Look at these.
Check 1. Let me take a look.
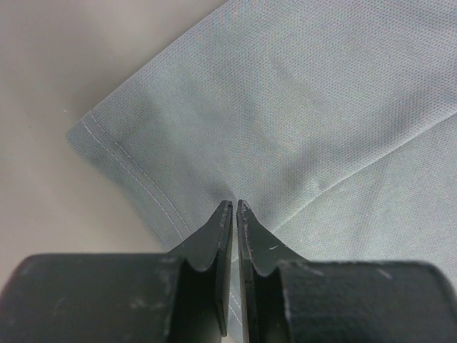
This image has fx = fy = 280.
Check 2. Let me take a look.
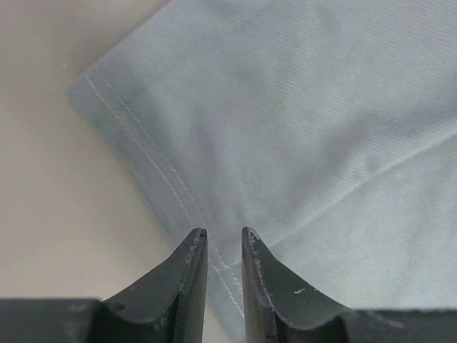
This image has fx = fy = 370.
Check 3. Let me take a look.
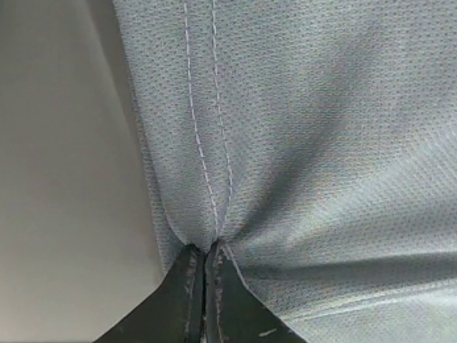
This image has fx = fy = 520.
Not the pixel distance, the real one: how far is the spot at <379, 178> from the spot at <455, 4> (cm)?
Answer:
4.5
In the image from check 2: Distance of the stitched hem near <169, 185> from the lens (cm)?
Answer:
19.1
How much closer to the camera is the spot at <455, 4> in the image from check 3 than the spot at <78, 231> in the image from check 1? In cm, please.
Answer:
6.3
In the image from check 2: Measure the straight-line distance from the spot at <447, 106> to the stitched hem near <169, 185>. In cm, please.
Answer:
13.4
